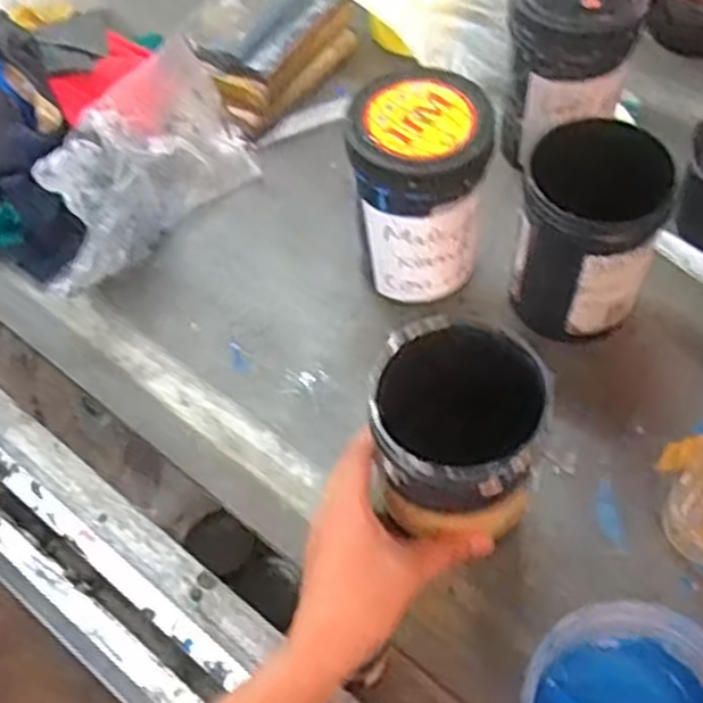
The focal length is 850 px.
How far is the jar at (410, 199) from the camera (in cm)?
68.8
